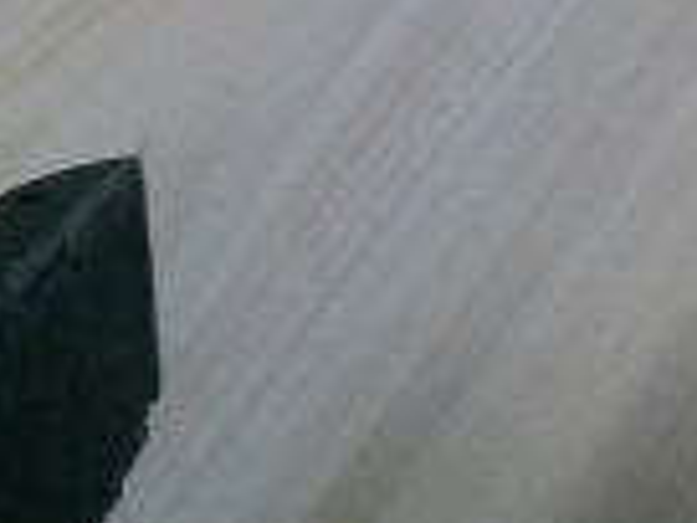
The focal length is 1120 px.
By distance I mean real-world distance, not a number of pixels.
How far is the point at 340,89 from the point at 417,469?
0.179 feet

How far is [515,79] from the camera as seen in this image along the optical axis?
156mm

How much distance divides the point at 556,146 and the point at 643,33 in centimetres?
2.3

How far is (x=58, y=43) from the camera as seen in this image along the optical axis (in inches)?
6.54

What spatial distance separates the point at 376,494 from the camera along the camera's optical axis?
137mm

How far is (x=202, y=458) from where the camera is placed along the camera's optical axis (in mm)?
141

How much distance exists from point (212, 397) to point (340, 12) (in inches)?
2.32

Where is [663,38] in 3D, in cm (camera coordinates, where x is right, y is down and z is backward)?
(4.6, -3.2, -15.6)

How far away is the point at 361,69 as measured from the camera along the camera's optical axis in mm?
159

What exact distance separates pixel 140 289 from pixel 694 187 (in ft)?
0.272

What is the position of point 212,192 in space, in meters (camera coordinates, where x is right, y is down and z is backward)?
(-0.018, -0.010, -0.155)

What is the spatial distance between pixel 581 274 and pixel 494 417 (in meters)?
0.022

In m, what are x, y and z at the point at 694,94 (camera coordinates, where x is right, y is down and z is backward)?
(0.049, -0.024, -0.152)

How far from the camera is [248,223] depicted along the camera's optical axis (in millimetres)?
152

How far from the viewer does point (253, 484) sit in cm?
14.0

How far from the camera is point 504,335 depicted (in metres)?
0.143

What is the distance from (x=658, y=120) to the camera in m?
0.151
